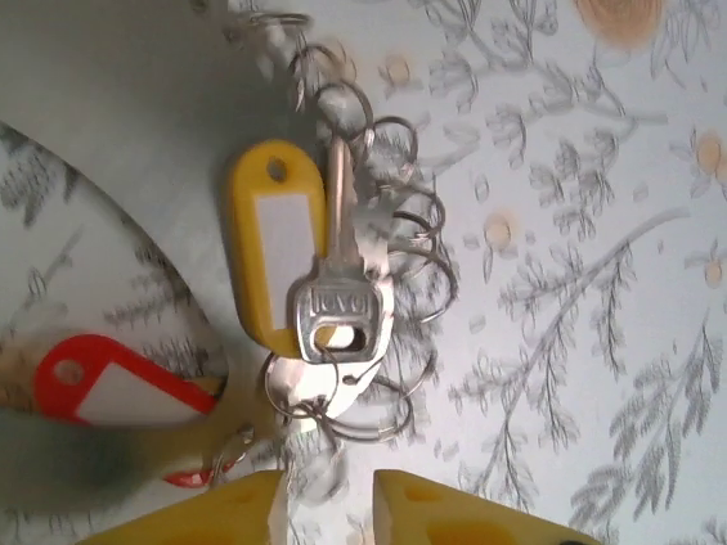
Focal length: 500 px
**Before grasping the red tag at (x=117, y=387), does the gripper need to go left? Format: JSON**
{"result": true}

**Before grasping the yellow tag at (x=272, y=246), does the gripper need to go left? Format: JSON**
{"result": true}

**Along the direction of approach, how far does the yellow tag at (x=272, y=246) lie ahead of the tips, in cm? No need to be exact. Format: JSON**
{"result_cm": 4}

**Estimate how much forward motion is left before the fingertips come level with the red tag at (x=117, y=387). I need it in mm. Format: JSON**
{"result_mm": 24}

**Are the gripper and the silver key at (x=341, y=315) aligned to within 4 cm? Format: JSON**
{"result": true}

